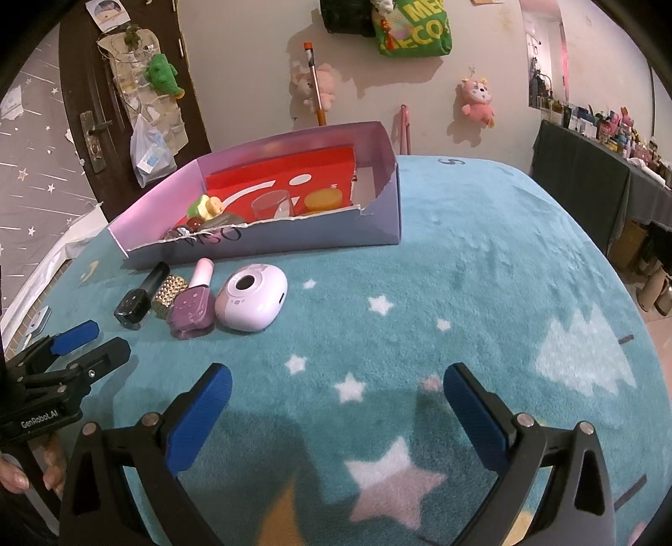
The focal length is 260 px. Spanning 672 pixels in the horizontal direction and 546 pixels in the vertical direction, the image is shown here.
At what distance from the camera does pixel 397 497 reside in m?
0.082

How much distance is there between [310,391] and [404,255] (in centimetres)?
12.2

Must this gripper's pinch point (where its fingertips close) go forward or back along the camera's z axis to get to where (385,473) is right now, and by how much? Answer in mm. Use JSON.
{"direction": "back", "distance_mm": 38}

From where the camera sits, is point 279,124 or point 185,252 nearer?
point 185,252

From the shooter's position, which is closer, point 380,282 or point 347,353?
point 347,353

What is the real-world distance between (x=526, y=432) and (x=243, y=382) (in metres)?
0.138

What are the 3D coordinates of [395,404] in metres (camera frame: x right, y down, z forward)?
(0.029, 0.055, 0.115)

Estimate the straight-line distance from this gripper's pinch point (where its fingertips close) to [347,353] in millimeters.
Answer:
12

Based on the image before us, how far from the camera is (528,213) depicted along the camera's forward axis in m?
0.216

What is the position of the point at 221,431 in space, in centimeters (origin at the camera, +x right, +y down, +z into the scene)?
(-6.2, 7.5, 11.4)

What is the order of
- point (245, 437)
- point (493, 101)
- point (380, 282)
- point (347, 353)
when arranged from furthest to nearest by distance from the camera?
1. point (493, 101)
2. point (380, 282)
3. point (347, 353)
4. point (245, 437)

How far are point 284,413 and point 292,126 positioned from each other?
1.343 m

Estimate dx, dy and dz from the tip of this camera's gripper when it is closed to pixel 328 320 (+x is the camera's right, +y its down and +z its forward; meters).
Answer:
(-0.006, -0.018, 0.030)

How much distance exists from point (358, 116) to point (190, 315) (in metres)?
1.243

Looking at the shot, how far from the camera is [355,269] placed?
18.9 centimetres

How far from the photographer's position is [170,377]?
0.463 ft

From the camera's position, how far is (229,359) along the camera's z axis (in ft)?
0.485

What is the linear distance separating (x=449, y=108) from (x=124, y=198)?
1.473 meters

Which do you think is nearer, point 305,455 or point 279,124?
point 305,455

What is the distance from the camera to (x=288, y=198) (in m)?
0.224

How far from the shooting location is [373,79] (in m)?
0.879

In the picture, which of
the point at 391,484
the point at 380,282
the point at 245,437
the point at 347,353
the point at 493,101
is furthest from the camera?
the point at 493,101

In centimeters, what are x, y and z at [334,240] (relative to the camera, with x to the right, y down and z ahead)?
(-0.2, -4.0, 20.2)

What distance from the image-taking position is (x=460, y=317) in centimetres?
14.3

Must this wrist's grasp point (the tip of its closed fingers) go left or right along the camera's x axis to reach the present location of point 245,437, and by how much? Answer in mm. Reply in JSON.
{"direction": "left", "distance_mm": 48}

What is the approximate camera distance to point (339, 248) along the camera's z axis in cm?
20.9

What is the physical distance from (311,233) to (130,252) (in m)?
0.206
